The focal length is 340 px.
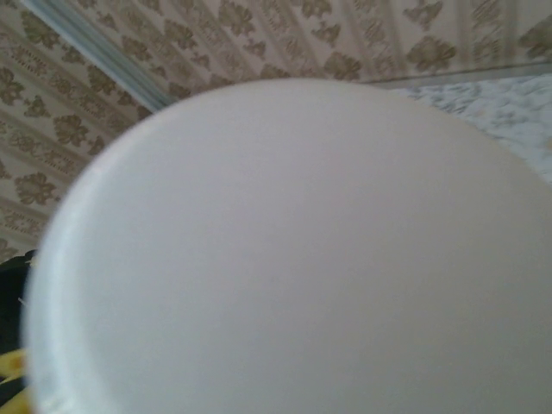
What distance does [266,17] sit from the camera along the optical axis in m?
0.531

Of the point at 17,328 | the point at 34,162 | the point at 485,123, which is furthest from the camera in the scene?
the point at 34,162

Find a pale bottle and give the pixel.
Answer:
[293,250]

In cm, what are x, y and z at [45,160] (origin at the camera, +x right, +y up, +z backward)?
(-47.1, 9.3, -67.3)

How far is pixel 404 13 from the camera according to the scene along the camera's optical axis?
450 millimetres

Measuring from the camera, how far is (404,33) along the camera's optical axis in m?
0.477

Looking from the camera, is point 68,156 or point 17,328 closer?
point 17,328

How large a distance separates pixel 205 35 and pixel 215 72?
0.324ft

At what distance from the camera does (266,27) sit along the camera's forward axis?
21.59 inches

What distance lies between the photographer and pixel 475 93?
0.458m

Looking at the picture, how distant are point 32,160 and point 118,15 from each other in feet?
1.079

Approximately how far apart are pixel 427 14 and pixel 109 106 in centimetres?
67.3

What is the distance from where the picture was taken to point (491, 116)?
0.434m

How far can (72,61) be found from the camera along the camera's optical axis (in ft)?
2.281

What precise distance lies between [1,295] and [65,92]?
0.593 m

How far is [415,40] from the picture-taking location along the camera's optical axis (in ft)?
1.583

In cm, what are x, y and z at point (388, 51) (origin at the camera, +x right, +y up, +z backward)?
(16.9, 23.9, -51.4)

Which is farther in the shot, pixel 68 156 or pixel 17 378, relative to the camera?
pixel 68 156
